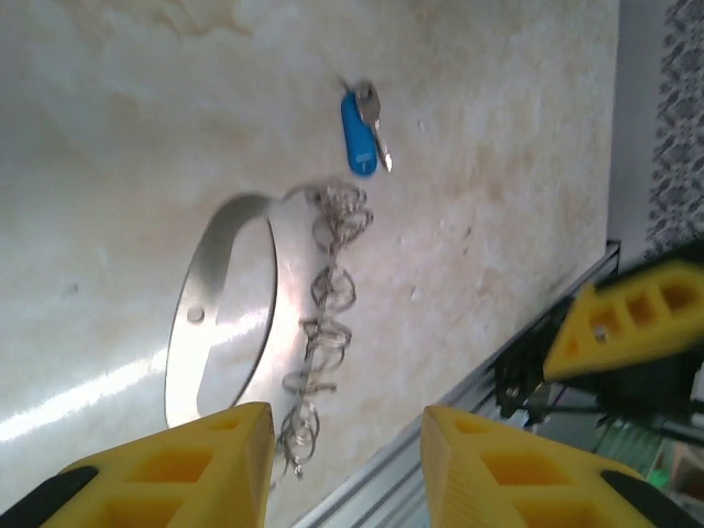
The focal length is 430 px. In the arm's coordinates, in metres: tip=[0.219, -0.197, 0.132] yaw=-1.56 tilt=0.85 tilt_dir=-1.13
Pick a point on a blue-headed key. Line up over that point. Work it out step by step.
Blue-headed key: at (358, 130)
Spot straight below the gripper: (136, 321)
Gap right in the image: about 0.124 m
Gap up in the image: about 0.090 m
Image right, in the arm's axes = (cos(yaw), sin(yaw)) = (cos(-1.56), sin(-1.56)) = (0.011, -1.000)
Image up, in the arm's axes = (-sin(yaw), cos(yaw)) = (1.000, 0.011)
Move = gap right * image right + gap up * image up = 0.124 * (0.011, -1.000) + 0.090 * (1.000, 0.011) = (0.091, -0.123) m
Target = tip + move = (0.219, -0.197) + (0.091, -0.123) = (0.310, -0.320) m
Distance to move = sqrt(0.091^2 + (-0.123)^2) = 0.153 m
Lined up already (within 0.02 m)? 0.153 >= 0.02, so no
